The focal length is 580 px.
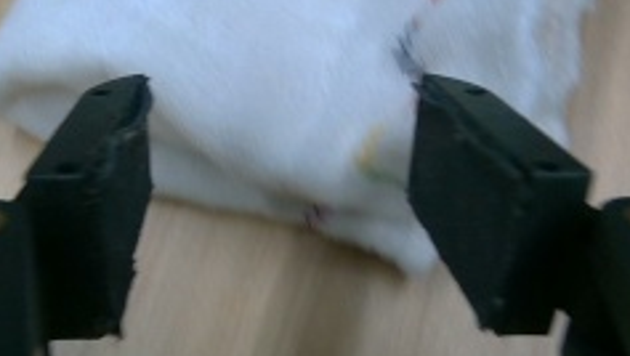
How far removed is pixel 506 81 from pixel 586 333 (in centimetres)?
6.1

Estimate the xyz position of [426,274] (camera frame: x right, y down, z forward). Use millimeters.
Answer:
(27, 23, 147)

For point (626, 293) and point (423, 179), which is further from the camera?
point (423, 179)

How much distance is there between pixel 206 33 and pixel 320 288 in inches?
2.65

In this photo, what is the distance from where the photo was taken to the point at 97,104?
9.1 cm

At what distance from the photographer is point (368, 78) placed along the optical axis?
12.4 centimetres

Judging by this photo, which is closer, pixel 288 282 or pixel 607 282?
pixel 607 282

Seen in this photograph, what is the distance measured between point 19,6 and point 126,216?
0.09 metres

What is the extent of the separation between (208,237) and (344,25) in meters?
0.06

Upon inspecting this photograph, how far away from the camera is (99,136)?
0.08 metres

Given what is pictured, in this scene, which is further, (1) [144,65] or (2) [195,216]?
(2) [195,216]

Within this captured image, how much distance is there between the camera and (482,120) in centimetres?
8.7

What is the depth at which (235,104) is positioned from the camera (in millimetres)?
131

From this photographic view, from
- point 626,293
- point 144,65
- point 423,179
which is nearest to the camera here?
point 626,293

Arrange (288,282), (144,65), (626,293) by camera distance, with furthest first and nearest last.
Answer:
1. (288,282)
2. (144,65)
3. (626,293)

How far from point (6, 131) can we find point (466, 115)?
13.2 centimetres

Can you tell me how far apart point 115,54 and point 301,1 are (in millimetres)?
47

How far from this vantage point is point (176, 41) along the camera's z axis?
4.99 inches

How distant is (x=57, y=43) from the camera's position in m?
0.13

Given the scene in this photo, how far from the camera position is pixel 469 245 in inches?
3.47

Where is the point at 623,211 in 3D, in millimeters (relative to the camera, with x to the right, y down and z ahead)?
(39, 4, 79)

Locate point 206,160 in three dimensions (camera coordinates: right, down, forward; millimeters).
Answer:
(-27, -4, 139)

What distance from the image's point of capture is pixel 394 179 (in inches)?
4.53
